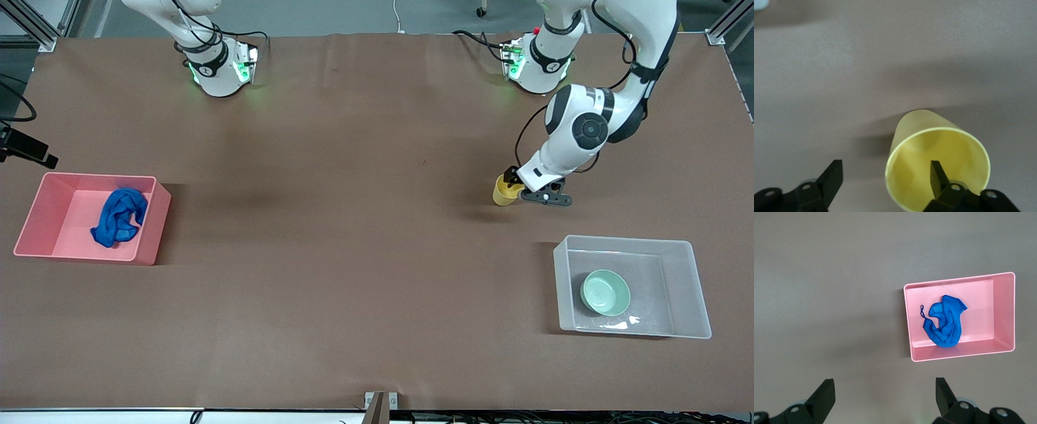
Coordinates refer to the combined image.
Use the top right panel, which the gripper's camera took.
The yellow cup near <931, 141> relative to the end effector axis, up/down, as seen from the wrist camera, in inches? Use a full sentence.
In the gripper frame, the vertical correction needed to align with the yellow cup near <931, 141> is 0.7 inches up.
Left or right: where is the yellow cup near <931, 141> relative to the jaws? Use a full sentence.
To grasp the yellow cup near <931, 141>, the jaws have to slide right.
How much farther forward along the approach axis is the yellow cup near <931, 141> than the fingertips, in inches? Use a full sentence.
The fingertips would draw level with the yellow cup near <931, 141> after a forward move of 1.7 inches.
